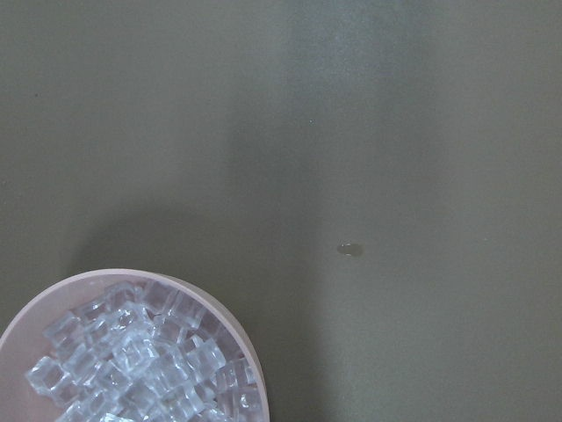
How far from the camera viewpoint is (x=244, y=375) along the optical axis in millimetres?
303

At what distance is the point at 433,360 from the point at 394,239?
10.6 centimetres

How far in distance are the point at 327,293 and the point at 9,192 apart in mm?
316

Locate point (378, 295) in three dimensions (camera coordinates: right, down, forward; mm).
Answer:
(82, 74, 347)

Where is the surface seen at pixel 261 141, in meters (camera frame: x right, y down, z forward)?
(-0.019, -0.061, 0.360)

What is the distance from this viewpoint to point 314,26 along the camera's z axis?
357 millimetres

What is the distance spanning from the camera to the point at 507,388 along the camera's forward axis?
1.094ft

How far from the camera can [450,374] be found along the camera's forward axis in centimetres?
33.9

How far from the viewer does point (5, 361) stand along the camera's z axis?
0.289 m

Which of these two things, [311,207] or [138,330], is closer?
[138,330]

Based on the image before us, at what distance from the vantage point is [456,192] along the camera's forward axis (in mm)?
341

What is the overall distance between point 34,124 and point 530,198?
17.67 inches

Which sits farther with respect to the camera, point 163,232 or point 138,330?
point 163,232

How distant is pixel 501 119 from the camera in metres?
0.337

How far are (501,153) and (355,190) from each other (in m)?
0.124

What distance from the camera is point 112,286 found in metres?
0.307

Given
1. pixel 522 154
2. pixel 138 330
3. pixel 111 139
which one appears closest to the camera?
pixel 138 330

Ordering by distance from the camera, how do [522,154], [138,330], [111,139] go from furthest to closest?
[111,139] > [522,154] > [138,330]

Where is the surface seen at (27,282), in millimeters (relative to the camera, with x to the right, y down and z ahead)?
(-241, 69, 384)

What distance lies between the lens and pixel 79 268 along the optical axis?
37.8 cm

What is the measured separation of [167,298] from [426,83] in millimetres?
274

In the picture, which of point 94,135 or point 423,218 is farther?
point 94,135

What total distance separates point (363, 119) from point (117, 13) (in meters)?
0.248
